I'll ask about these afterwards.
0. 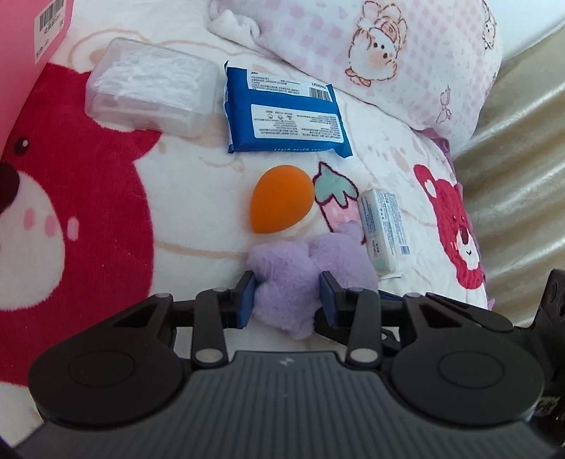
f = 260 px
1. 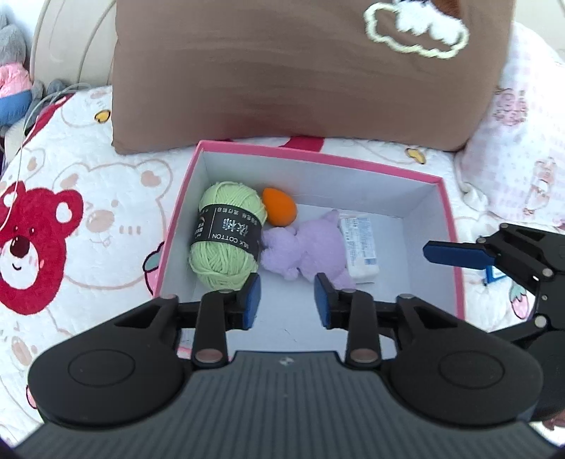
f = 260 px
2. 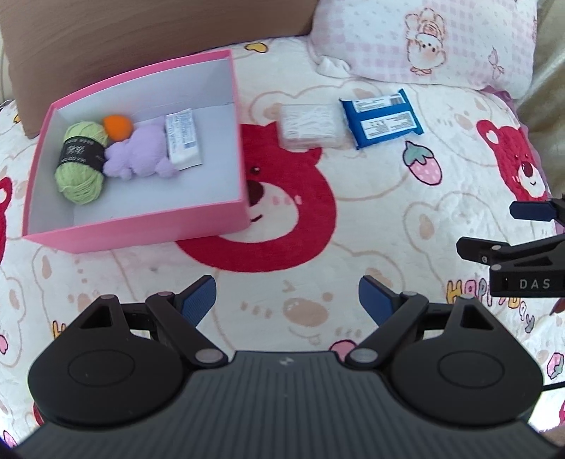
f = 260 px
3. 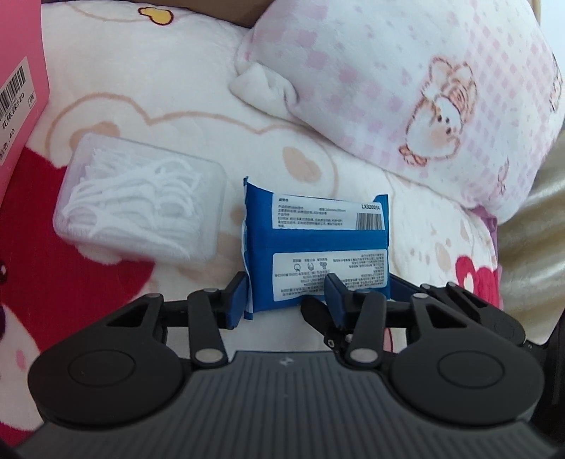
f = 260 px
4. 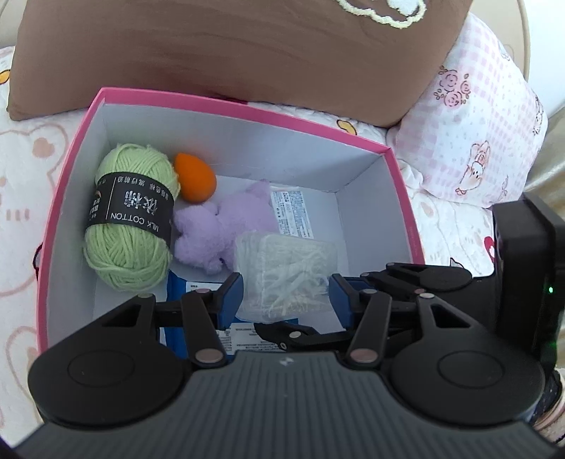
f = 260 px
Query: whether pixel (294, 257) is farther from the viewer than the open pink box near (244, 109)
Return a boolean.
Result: false
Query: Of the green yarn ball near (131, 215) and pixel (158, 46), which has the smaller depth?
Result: green yarn ball near (131, 215)
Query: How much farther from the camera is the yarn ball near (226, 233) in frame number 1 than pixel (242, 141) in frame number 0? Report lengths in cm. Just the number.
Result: 6.6
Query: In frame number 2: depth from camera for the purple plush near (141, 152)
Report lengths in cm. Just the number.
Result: 30.8
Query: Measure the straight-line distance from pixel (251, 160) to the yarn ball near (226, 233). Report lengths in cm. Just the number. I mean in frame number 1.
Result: 8.6
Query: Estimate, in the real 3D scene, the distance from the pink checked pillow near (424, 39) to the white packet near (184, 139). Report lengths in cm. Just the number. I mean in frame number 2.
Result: 44.2
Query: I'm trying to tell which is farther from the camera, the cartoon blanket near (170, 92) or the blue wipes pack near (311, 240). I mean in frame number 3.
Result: cartoon blanket
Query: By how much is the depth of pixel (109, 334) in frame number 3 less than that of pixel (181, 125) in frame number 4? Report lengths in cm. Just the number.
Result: 14.2
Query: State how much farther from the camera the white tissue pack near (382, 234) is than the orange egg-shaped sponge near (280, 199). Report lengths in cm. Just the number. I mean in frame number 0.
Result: 6.0
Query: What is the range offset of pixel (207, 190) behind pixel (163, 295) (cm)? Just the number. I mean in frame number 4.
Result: 3.4
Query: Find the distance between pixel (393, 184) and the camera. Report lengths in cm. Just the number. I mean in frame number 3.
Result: 26.3
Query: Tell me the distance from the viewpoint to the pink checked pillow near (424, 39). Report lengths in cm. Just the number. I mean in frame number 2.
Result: 34.0
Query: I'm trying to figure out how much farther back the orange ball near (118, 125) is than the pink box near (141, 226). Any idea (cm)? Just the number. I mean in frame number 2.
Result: 8.0
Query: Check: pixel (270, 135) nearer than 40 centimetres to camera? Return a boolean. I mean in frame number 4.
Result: true
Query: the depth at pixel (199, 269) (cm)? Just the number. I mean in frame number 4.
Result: 23.1
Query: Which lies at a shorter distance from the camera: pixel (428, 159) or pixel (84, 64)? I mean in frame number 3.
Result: pixel (84, 64)
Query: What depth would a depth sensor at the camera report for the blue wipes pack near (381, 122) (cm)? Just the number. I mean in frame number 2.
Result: 36.5
